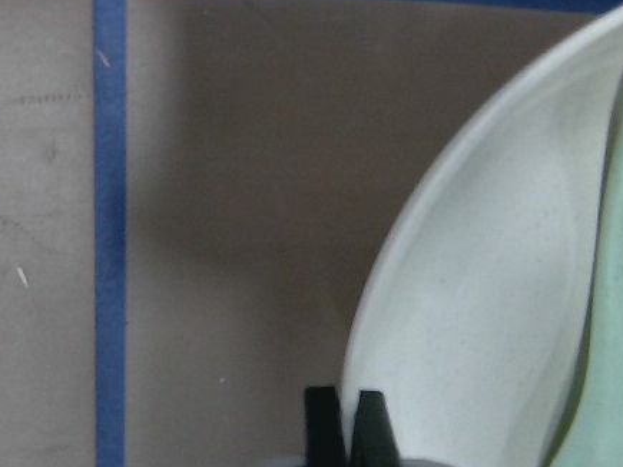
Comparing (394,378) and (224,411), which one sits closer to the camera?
(394,378)

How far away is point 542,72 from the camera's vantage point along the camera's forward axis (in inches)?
6.67

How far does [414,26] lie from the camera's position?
22.0cm

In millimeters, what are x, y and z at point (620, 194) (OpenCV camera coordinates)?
(86, -11, 189)

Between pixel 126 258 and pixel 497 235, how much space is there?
11.8cm

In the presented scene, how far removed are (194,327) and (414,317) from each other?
0.09 meters

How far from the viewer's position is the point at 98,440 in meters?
0.24

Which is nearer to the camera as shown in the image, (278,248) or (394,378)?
(394,378)

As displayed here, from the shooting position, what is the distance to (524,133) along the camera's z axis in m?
0.17

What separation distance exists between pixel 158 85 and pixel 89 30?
0.03 meters

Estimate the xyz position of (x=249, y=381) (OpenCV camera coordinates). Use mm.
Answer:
(-22, 54, 243)

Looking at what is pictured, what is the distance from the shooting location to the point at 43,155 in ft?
0.67

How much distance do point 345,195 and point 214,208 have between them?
0.149 feet

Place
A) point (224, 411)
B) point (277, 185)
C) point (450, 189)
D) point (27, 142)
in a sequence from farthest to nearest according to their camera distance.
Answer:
point (224, 411), point (277, 185), point (27, 142), point (450, 189)

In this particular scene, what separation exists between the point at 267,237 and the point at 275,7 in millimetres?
75

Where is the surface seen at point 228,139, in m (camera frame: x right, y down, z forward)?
(-0.027, -0.030, 0.216)

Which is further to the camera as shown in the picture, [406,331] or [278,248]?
[278,248]

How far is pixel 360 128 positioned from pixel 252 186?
0.135ft

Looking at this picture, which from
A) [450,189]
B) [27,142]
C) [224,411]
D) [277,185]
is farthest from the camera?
[224,411]

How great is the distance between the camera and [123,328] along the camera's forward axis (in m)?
0.23

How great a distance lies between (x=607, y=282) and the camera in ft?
0.65

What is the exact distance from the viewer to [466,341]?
0.632 ft

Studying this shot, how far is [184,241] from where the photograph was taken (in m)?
0.22
